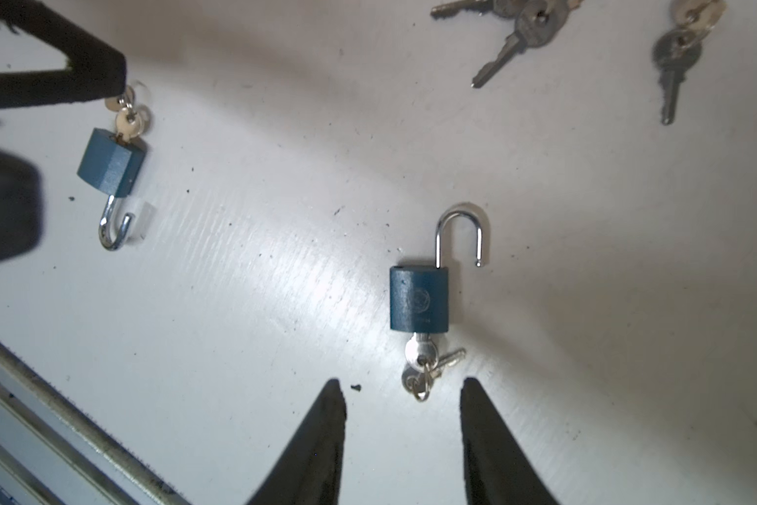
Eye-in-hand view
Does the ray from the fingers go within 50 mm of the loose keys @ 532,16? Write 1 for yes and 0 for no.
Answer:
0
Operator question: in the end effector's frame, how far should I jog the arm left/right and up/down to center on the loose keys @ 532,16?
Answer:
right by 5.3 cm and up by 9.2 cm
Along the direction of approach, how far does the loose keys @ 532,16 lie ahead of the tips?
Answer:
8.7 cm
